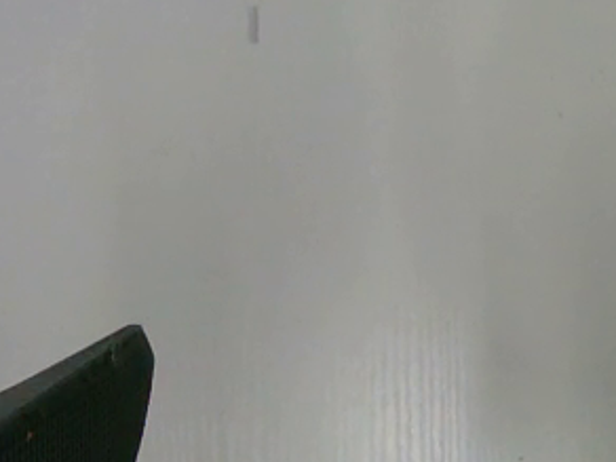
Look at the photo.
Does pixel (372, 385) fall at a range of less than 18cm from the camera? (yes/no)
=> No
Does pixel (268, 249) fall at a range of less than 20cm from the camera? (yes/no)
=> No
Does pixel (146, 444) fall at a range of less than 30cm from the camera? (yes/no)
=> No
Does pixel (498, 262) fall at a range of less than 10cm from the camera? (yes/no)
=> No
